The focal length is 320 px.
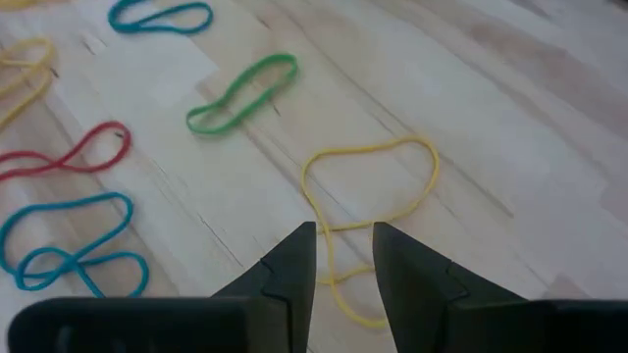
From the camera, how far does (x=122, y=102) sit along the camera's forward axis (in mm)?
197

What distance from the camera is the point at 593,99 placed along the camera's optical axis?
184 millimetres

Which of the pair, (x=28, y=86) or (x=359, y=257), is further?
(x=28, y=86)

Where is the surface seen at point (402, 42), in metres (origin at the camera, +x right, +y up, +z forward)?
(0.056, 0.088, 0.205)

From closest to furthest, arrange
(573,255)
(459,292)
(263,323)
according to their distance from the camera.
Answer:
(263,323)
(459,292)
(573,255)

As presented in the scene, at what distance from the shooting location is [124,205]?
0.172m

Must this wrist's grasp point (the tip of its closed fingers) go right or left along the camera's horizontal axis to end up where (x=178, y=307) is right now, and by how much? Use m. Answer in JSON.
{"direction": "left", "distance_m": 0.026}

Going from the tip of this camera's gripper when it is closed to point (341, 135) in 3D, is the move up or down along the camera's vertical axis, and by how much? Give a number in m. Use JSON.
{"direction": "up", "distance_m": 0.043}

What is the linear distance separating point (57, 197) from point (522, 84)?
0.909 feet

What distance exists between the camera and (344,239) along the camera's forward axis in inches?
6.32

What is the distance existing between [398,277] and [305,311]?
2.5 cm

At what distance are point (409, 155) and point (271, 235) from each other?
87 millimetres

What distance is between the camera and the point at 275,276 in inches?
2.63

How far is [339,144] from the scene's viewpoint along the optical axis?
0.591 ft

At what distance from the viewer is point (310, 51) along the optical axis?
0.675ft

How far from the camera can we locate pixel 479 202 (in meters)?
0.164

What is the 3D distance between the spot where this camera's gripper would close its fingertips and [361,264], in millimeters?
53

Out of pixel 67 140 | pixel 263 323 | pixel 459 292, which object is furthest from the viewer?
pixel 67 140

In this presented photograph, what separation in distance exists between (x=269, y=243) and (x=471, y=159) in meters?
0.118

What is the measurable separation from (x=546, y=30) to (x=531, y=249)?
0.481ft

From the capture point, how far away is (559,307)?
3.5cm

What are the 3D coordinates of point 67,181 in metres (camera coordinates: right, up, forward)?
(-0.141, -0.002, 0.178)

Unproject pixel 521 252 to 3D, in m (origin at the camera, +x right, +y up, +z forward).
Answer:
(0.101, -0.036, 0.154)

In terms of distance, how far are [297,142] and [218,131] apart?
47mm

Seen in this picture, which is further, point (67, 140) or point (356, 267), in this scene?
point (67, 140)

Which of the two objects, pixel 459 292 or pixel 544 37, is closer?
pixel 459 292

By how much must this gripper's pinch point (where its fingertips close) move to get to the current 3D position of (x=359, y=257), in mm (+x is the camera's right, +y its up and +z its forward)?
(11, -20, 48)
